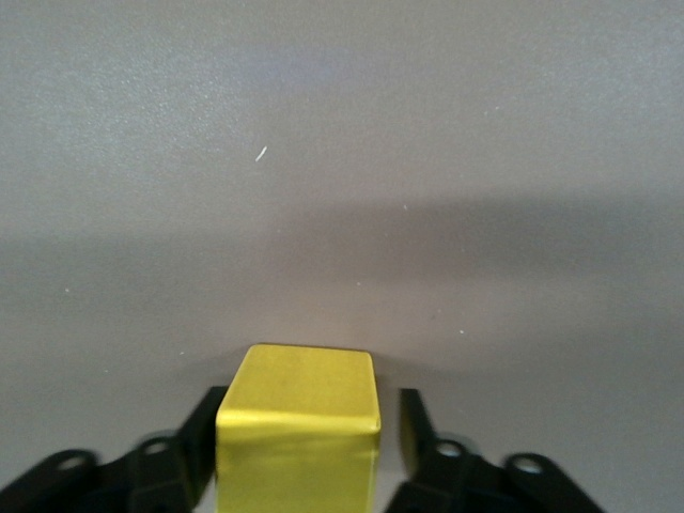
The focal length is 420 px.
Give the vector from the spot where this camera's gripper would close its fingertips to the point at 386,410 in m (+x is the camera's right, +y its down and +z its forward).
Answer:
(0.028, 0.004, 0.009)

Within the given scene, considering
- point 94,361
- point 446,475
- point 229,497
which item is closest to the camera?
point 446,475

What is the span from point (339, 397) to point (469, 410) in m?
0.065

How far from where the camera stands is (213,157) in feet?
0.498

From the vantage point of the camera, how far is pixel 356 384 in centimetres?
14.7

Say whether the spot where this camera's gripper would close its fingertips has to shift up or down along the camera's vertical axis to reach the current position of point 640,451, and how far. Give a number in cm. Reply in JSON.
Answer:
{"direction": "down", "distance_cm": 2.2}

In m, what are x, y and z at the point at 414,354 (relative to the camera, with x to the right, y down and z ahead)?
(0.028, 0.039, 0.167)

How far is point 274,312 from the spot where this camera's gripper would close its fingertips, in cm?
4.2

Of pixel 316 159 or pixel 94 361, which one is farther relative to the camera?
pixel 94 361

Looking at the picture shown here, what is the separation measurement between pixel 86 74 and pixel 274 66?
6.8 centimetres

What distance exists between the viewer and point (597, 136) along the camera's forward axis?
0.146 m

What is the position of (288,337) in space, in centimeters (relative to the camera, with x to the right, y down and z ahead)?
(-2.3, 3.2, 16.7)

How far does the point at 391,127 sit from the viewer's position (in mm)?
147

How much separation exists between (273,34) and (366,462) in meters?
0.144

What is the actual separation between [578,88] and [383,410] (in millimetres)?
143

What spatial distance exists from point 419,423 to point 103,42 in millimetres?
168

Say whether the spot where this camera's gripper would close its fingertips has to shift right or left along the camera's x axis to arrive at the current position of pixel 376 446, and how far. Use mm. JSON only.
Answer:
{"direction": "right", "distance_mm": 21}

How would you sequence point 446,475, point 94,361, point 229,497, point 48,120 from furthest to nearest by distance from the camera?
point 94,361 → point 48,120 → point 229,497 → point 446,475

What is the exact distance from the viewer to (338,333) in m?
0.166

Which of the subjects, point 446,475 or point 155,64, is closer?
point 446,475

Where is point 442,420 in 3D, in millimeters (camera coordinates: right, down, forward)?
(41, 68, 173)

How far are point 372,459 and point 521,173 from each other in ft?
0.362

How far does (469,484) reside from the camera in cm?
10.2

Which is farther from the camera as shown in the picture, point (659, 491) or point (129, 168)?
point (659, 491)

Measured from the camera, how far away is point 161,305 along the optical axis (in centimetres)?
16.6

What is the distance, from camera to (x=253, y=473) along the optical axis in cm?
12.8

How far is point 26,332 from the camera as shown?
0.559 feet
